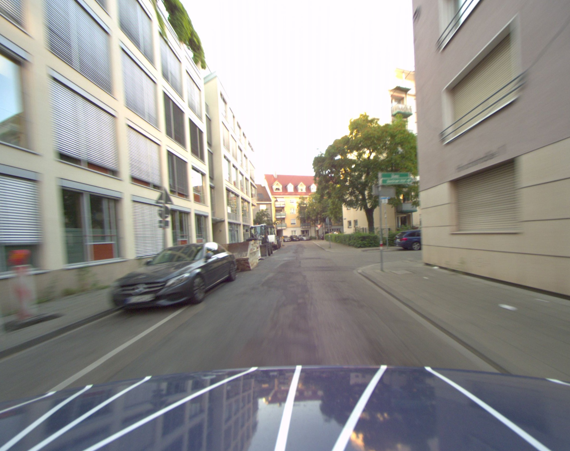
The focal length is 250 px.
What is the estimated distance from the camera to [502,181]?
5.58 meters

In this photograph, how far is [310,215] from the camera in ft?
208

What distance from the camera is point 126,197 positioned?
10.7 metres

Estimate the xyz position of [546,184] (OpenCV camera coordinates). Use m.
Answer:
(4.74, -0.73, 4.30)

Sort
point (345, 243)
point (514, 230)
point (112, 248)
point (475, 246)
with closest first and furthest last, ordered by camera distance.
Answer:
point (514, 230), point (475, 246), point (112, 248), point (345, 243)

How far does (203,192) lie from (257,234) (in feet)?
17.2

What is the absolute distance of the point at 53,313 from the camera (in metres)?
6.38

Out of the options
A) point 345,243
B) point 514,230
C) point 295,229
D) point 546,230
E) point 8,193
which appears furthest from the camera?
point 295,229

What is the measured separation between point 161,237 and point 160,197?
201cm

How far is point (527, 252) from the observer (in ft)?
15.4

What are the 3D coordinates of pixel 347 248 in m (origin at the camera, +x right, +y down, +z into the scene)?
(5.41, 1.98, 20.97)

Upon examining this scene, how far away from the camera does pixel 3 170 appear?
6.50 m

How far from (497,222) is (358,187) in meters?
18.5

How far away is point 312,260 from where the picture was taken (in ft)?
45.3

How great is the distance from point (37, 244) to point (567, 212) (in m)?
11.8

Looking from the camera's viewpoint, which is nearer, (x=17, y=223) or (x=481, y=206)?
(x=481, y=206)

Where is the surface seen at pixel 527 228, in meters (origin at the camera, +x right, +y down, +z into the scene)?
(4.81, 0.06, 4.69)

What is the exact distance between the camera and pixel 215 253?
7.77 m

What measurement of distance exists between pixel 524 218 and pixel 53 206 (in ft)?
38.6

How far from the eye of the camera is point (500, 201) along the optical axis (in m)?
5.67

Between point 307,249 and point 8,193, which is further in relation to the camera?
point 307,249

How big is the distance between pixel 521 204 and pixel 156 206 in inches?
483

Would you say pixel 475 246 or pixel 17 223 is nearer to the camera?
pixel 475 246
